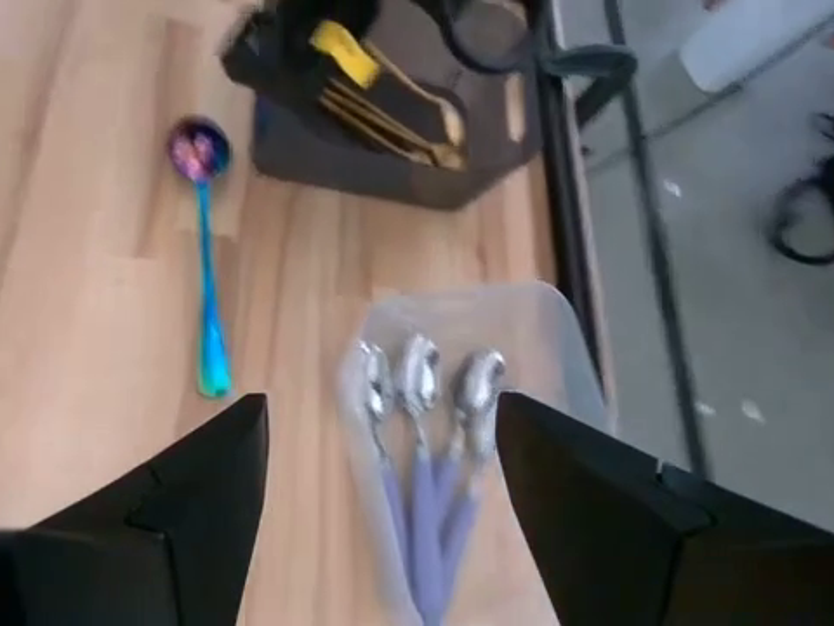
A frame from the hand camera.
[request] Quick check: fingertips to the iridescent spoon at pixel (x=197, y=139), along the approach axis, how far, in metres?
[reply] Around 0.318 m
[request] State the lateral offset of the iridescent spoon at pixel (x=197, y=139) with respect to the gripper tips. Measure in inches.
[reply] Left: 4.4 in
